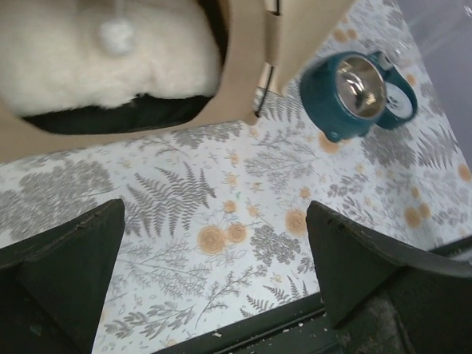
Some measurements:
<question>Right or left: which way to slide the gripper toward the fluffy white pillow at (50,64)?</question>
<answer>My answer: left.</answer>
<question>how much further forward from the jaw tips to the fluffy white pillow</question>
<answer>21.3 centimetres ahead.</answer>
